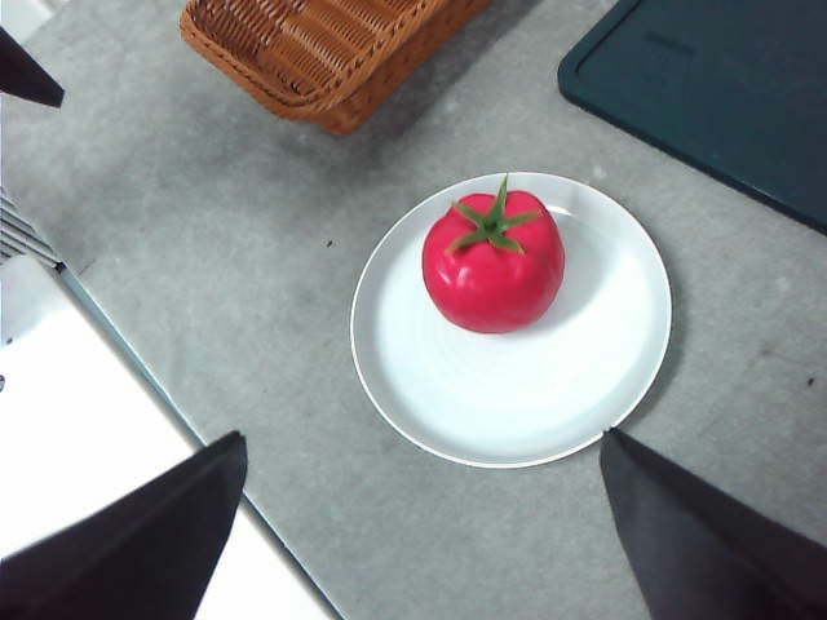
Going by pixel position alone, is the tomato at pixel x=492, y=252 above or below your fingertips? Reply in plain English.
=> In the picture, the tomato at pixel x=492, y=252 is above the fingertips.
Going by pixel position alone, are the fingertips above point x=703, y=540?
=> Yes.
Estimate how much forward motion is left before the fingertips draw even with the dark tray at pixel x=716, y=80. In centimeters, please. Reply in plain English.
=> Along where the gripper points, the separation between its tips and the dark tray at pixel x=716, y=80 is 29.7 centimeters.
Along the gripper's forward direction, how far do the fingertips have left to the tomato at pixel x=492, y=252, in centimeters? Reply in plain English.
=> Along the gripper's pointing direction, the tomato at pixel x=492, y=252 lies ahead of the fingertips by 18.1 centimeters.
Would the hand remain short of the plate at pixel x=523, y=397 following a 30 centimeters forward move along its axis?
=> no
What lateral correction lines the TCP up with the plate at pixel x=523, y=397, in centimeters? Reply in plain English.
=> The lateral move that lines the hand up with the plate at pixel x=523, y=397 is 5.6 centimeters to the right.
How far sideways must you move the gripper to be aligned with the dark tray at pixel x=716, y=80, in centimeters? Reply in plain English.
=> Taken left-right from the claw, the dark tray at pixel x=716, y=80 is located 18.7 centimeters to the right.
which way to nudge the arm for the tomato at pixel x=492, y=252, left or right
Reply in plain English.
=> With the gripper as reference, the tomato at pixel x=492, y=252 sits to the right.
